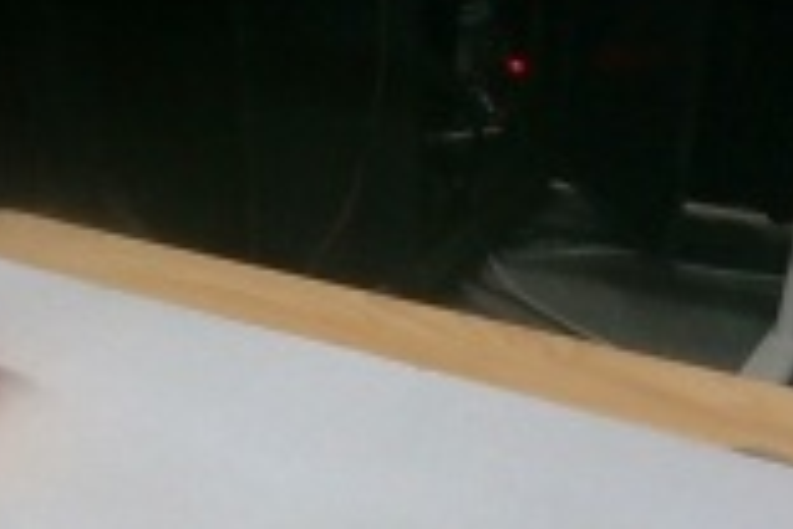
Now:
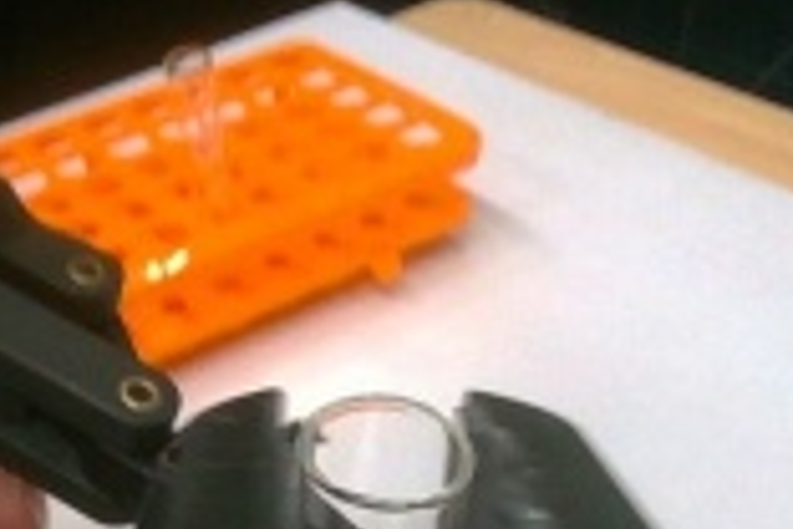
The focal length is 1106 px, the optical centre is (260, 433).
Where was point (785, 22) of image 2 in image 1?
[324, 209]
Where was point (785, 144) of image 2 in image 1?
[249, 292]
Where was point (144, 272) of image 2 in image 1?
out of view
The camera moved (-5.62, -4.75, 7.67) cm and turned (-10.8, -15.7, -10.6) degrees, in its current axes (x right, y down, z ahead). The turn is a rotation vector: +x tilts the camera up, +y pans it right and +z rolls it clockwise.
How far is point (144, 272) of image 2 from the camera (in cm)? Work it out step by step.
Same point in image 1: out of view, so can't triangulate
Depth: about 36.1 cm
